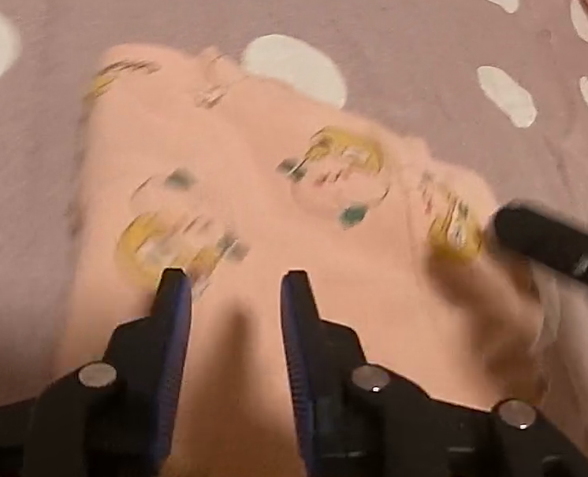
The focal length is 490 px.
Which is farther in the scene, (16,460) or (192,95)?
(192,95)

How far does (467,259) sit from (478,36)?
29.4 centimetres

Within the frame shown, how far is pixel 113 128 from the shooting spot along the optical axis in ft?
0.544

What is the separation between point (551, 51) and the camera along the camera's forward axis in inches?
17.83

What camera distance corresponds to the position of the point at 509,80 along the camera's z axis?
37.7 cm

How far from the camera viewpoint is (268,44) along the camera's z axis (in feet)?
0.917

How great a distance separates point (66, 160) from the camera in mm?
188

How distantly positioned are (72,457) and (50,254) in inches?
4.92

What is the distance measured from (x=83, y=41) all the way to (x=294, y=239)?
0.519 ft

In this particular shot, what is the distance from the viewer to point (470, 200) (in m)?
0.217

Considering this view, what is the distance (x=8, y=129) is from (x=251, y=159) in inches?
4.33

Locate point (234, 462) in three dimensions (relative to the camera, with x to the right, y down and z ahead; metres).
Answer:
(-0.016, 0.068, 0.133)

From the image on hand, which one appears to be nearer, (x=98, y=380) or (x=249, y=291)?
(x=98, y=380)

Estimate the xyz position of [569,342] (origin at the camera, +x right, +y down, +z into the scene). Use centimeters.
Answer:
(16.0, 6.5, 24.4)

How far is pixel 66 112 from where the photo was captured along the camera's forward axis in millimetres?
199

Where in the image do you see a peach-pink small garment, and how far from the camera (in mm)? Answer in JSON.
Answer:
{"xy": [283, 185], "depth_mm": 191}

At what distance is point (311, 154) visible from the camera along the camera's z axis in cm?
20.1
